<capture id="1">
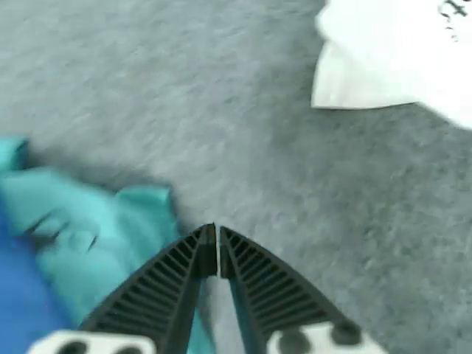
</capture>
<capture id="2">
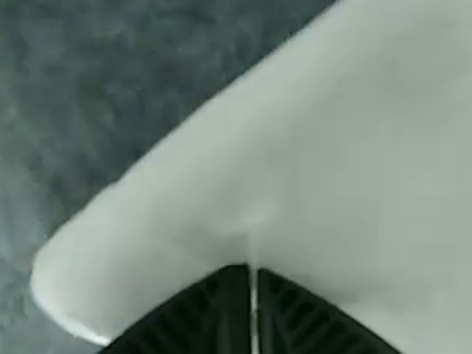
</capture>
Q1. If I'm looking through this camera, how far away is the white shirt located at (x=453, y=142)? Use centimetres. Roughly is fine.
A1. 11 cm

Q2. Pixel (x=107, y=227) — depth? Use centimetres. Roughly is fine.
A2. 12 cm

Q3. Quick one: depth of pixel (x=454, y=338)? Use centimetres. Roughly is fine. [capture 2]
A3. 12 cm

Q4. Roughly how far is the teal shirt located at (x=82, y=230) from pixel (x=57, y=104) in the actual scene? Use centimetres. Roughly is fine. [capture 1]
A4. 13 cm

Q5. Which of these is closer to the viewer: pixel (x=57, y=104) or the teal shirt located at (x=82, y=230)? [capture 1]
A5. the teal shirt located at (x=82, y=230)

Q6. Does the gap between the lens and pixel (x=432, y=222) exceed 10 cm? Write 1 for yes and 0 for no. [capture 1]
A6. 1

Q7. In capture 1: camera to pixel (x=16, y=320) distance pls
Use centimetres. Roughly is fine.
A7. 15 cm

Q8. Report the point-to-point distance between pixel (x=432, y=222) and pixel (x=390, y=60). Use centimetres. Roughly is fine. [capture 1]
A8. 12 cm

